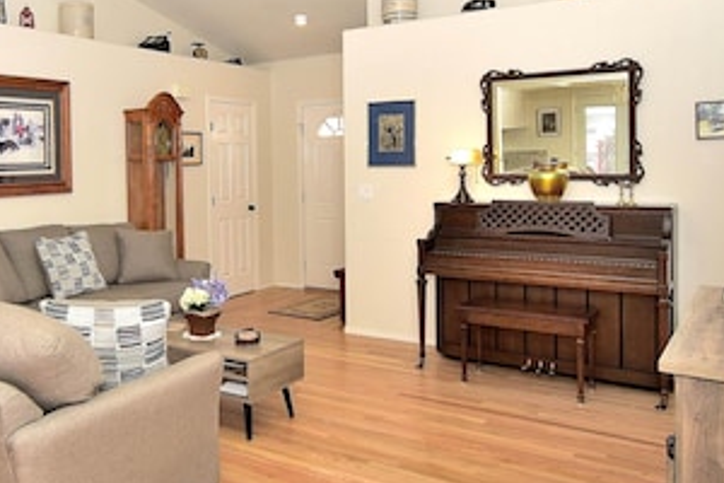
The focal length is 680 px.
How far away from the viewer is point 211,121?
6.68 m

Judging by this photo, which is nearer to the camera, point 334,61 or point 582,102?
point 582,102

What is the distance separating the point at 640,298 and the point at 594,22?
70.4 inches

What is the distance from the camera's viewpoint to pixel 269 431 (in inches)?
143

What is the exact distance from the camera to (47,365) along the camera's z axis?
201 cm

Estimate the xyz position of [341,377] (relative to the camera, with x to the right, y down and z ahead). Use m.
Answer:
(-0.17, 0.87, 4.55)

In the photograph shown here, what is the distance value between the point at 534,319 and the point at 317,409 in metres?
1.42

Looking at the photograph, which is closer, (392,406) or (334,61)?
(392,406)

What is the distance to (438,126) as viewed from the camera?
5.21m

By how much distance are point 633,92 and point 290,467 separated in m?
3.21

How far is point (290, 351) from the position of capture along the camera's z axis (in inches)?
145

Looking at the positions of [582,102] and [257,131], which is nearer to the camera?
[582,102]

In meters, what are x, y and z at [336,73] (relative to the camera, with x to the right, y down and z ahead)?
(-0.30, -1.79, 7.15)

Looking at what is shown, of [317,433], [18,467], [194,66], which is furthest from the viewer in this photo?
[194,66]

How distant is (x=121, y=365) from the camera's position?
2534 mm

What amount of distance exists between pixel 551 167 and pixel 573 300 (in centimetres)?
89

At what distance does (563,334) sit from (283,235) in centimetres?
394

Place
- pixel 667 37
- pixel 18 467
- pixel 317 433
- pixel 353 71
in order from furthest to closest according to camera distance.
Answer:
1. pixel 353 71
2. pixel 667 37
3. pixel 317 433
4. pixel 18 467

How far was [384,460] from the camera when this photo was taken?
11.0 ft

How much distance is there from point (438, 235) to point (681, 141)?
1602 mm

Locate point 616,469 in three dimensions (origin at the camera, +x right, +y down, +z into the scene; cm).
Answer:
(110, 100, 340)

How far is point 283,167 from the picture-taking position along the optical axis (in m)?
7.63

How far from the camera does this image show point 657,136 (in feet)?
15.4
